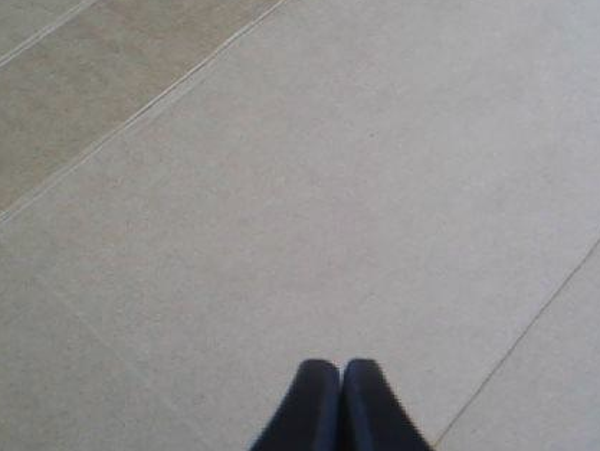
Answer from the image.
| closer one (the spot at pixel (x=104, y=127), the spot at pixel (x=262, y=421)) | spot at pixel (x=262, y=421) |
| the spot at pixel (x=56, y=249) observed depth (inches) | 11.6 |
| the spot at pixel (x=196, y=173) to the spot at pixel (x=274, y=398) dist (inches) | 4.2 |
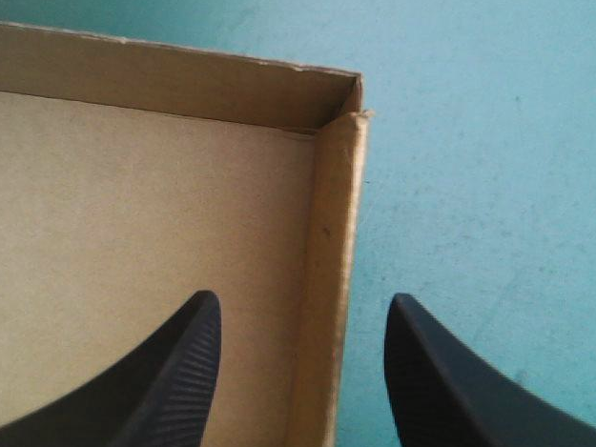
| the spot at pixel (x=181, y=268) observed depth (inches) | 9.3 |
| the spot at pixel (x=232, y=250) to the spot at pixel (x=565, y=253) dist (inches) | 6.7 |
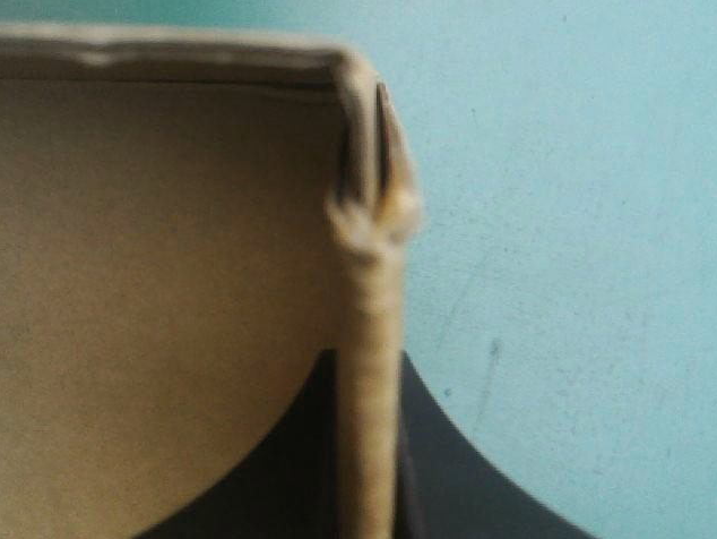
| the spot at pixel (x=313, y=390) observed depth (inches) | 3.9 |
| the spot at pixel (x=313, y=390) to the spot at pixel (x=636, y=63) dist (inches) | 13.7 |
